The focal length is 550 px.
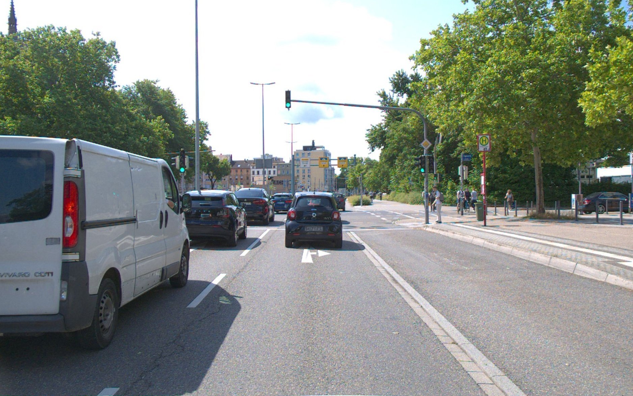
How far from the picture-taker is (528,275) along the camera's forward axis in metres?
9.02

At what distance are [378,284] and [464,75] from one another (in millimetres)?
17260

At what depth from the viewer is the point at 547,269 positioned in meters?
9.92

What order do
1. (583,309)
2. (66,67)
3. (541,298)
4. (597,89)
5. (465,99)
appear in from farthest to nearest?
(66,67)
(465,99)
(597,89)
(541,298)
(583,309)

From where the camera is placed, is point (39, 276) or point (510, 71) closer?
point (39, 276)

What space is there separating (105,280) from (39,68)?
1935 inches

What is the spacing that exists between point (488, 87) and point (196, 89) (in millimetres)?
16118

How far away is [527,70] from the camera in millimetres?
21940

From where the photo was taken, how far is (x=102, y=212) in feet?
16.9

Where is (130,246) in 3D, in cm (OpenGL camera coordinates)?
(-203, -51, -599)

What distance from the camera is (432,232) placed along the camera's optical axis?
19067 mm

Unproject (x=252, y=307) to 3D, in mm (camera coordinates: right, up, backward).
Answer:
(-832, -1352, -7099)

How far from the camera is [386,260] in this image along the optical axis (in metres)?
12.1

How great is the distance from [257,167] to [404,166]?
2004cm

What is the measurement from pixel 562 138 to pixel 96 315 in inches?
867

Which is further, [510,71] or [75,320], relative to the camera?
[510,71]

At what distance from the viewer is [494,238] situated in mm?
14364

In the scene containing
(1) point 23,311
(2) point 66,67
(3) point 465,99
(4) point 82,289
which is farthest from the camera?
(2) point 66,67

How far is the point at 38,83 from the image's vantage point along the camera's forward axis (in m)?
47.7

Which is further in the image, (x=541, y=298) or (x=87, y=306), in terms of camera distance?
(x=541, y=298)

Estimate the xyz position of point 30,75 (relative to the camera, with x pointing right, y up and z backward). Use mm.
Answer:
(-26752, 10886, -51136)

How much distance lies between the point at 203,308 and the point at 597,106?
1156cm

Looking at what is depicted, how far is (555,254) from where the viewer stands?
10837 millimetres
